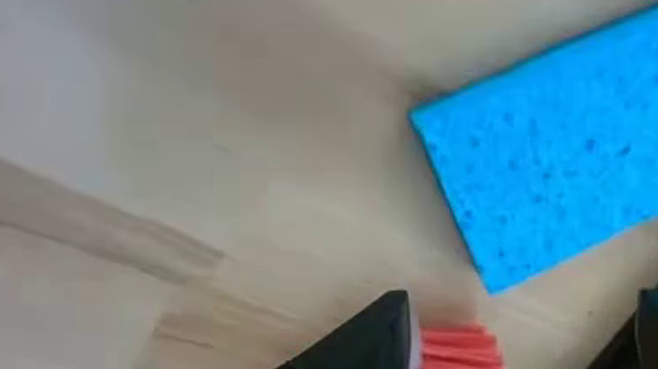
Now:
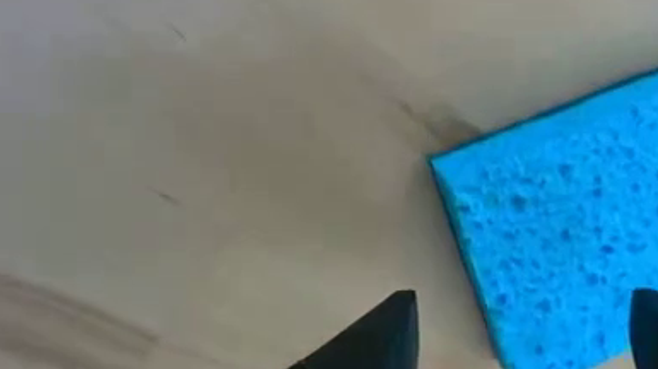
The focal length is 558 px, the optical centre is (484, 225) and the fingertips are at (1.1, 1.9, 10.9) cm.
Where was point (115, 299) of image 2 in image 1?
[192, 225]
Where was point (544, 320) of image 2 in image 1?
[502, 230]
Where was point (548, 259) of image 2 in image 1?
[501, 184]
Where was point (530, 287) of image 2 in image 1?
[489, 205]
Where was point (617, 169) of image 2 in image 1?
[548, 114]
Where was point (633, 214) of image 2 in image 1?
[564, 148]
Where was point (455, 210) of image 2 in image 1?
[428, 150]
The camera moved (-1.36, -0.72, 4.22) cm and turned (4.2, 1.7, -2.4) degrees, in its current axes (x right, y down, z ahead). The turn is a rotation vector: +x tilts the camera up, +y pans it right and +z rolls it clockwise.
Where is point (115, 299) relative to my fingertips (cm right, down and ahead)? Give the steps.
Same point in image 1: (192, 225)
Lens distortion: small
Without the rotation = (192, 225) rotated by (-4.2, -1.7, 2.4) degrees = (169, 253)
Shift in x = 169 − 115 = 54 px
Pixels from centre = 169 − 484 = -315 px
Depth = (focal length × move right − pixels from centre × move ahead) ÷ shift = (558 × (-1.36) − (-315) × 4.22) ÷ 54 = (-758.88 − (-1329.3)) ÷ 54 = 570.42 ÷ 54 = 10.6 cm
Right of the camera = (x − centre x) × depth ÷ focal length = (115 − 484) × 10.6 ÷ 558 = -7.0 cm
Down from the camera = (y − centre y) × depth ÷ focal length = (299 − 225) × 10.6 ÷ 558 = 1.4 cm
Offset = (right, down, depth) − fingertips = (-7.0, 1.4, 10.6) − (1.1, 1.9, 10.9) = (-8.1, -0.5, -0.3) cm
Would closing now pinch that exact spot? no
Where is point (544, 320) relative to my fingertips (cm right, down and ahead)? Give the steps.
Same point in image 1: (502, 230)
Lens distortion: small
Without the rotation = (502, 230) rotated by (-4.2, -1.7, 2.4) degrees = (484, 271)
Shift in x = 484 − 544 = -60 px
Pixels from centre = 484 − 484 = 0 px
Depth = (focal length × move right − pixels from centre × move ahead) ÷ shift = (558 × (-1.36) − 0 × 4.22) ÷ (-60) = (-758.88 − 0) ÷ (-60) = -758.88 ÷ (-60) = 12.6 cm
Right of the camera = (x − centre x) × depth ÷ focal length = (544 − 484) × 12.6 ÷ 558 = 1.4 cm
Down from the camera = (y − centre y) × depth ÷ focal length = (320 − 225) × 12.6 ÷ 558 = 2.1 cm
Offset = (right, down, depth) − fingertips = (1.4, 2.1, 12.6) − (1.1, 1.9, 10.9) = (0.3, 0.2, 1.7) cm
Would closing now pinch that exact spot? no
